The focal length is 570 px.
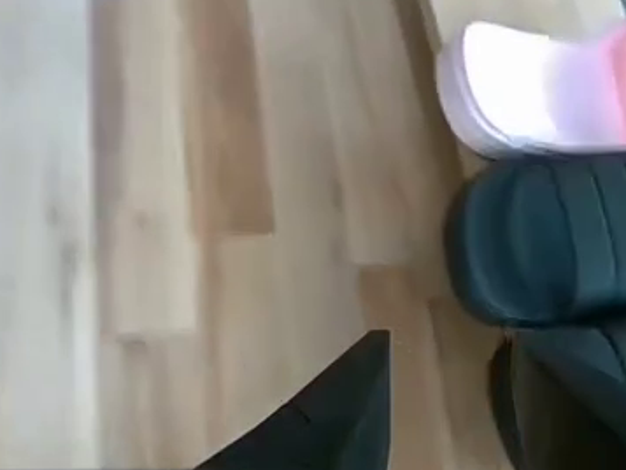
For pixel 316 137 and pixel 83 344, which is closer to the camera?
pixel 83 344

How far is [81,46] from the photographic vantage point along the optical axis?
1.056ft

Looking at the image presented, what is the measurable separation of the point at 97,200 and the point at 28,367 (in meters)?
0.082

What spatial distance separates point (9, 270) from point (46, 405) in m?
0.061

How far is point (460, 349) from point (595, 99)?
18.0 cm

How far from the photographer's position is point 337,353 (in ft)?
0.997

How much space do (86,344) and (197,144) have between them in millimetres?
117

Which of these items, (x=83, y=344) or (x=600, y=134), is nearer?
(x=83, y=344)

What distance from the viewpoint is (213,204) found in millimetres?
312

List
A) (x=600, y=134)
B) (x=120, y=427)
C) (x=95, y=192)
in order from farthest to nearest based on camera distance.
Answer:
(x=600, y=134) → (x=95, y=192) → (x=120, y=427)

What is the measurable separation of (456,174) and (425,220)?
0.150 feet

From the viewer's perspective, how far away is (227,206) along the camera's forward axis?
0.314 metres

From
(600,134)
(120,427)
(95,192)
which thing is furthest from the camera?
(600,134)

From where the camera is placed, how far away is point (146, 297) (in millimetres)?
284

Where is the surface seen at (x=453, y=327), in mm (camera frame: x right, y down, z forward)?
(85, 55, 332)

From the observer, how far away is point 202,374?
279mm

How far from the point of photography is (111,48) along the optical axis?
1.072ft

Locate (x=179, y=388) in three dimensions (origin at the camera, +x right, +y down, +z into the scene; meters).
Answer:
(-0.060, 0.071, 0.274)

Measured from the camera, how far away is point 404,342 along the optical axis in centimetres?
31.8

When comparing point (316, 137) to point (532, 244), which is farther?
point (316, 137)

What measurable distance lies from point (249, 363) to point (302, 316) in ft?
0.122

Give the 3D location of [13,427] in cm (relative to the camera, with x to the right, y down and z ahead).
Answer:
(-12.0, 7.8, 24.9)

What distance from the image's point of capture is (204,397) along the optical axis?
0.276 meters
